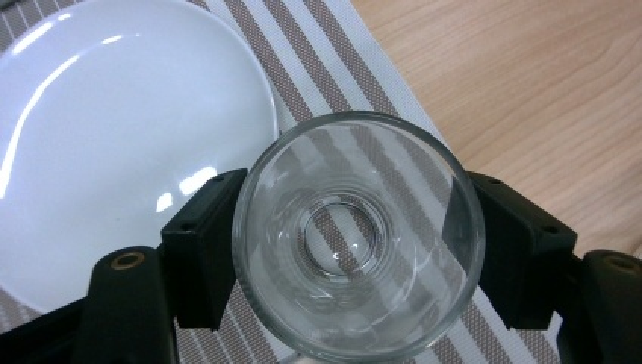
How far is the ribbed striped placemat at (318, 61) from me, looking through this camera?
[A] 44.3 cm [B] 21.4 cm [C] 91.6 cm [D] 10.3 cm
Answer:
[B]
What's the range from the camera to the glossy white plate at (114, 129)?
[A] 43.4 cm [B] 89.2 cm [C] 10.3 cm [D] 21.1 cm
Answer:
[D]
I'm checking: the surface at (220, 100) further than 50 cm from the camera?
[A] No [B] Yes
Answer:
[A]
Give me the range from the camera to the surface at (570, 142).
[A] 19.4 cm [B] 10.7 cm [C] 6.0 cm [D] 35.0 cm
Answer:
[A]
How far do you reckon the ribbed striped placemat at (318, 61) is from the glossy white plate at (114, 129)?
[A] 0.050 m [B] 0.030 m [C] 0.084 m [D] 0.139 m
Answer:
[D]
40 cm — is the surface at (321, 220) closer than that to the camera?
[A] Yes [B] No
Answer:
[A]
